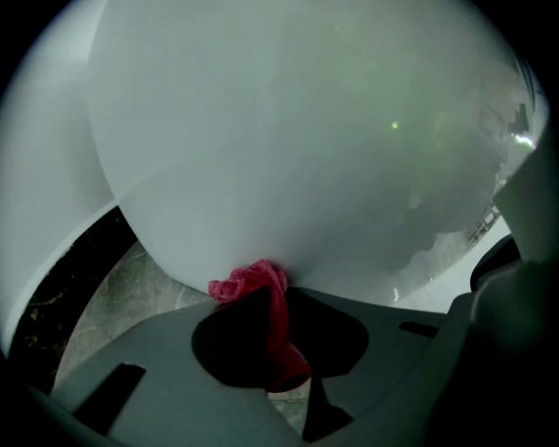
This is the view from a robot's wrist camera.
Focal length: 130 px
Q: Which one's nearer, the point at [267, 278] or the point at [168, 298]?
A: the point at [267, 278]
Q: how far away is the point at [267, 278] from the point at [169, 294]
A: 18.3 cm
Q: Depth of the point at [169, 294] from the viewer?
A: 16.0 cm
